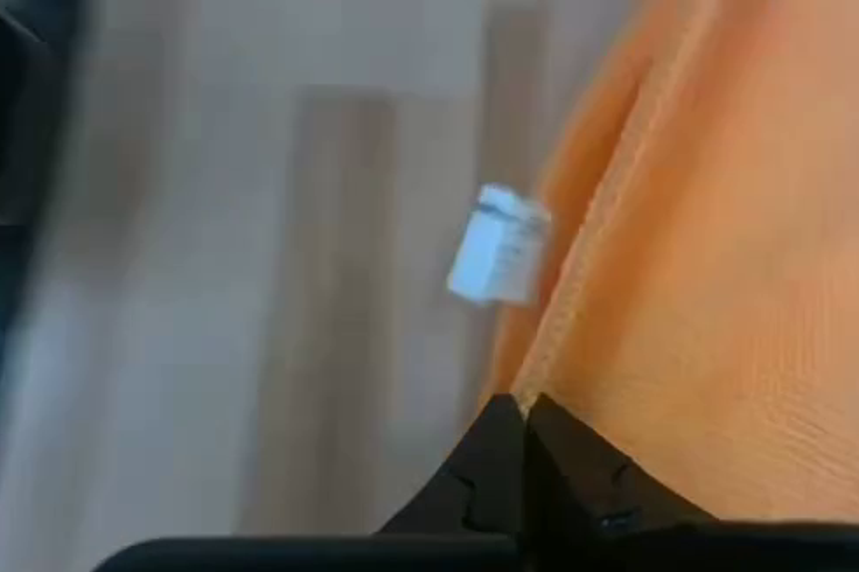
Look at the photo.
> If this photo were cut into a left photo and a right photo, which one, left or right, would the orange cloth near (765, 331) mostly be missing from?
left
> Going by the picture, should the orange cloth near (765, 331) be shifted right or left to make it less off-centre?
left
